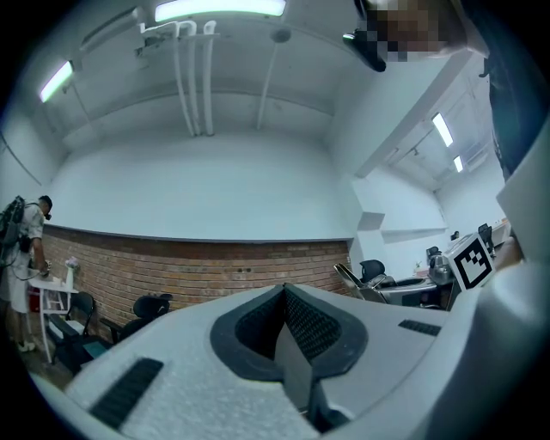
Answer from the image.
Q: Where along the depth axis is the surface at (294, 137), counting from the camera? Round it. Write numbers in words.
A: One hundred seventy-four centimetres
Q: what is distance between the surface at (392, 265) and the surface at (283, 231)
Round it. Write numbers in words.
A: One hundred sixty-three centimetres
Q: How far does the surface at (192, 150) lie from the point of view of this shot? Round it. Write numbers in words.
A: One hundred nineteen centimetres
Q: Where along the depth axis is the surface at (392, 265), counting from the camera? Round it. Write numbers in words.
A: One hundred thirty-eight centimetres
